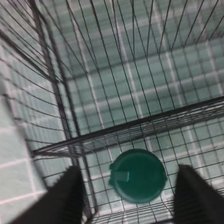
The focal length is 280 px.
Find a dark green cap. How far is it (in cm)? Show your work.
Location: (137, 176)
Edges: (119, 155), (155, 198)
Apparent size = √((155 − 119)² + (198 − 155)²) = 56 px
Real size ≈ 3.8 cm
Depth = focal length × real size / apparent size = 280 × 3.8 / 56 = 19.0 cm
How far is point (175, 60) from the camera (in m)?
0.338
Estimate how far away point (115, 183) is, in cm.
19.2
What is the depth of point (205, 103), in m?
0.178
